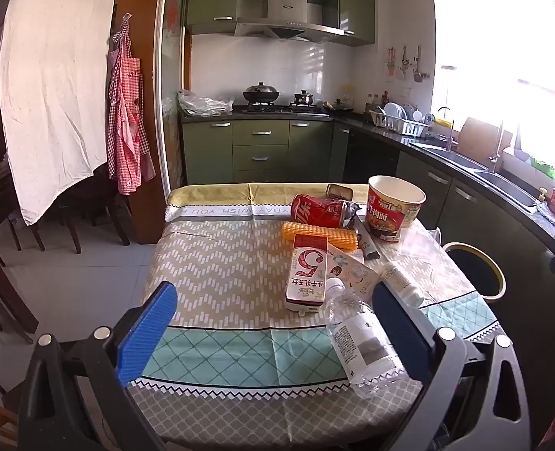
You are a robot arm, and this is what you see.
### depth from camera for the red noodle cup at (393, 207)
The camera sees the red noodle cup at (393, 207) at a depth of 41.3cm.

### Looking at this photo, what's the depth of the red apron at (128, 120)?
The z-distance from the camera to the red apron at (128, 120) is 100.0cm.

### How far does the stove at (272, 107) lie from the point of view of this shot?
The scene depth at the stove at (272, 107) is 191.5cm.

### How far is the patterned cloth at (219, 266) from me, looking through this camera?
The camera sees the patterned cloth at (219, 266) at a depth of 38.7cm.

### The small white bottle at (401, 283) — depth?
The small white bottle at (401, 283) lies at roughly 30.8cm from the camera.

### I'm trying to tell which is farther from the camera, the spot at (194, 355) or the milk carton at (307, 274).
When the spot at (194, 355) and the milk carton at (307, 274) are compared by camera distance, the farther is the milk carton at (307, 274).

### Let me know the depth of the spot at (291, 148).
From the viewpoint of this photo, the spot at (291, 148) is 193.1cm away.

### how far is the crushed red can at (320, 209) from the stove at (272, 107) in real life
A string stretched from the stove at (272, 107) to the crushed red can at (320, 209) would measure 177.1cm.

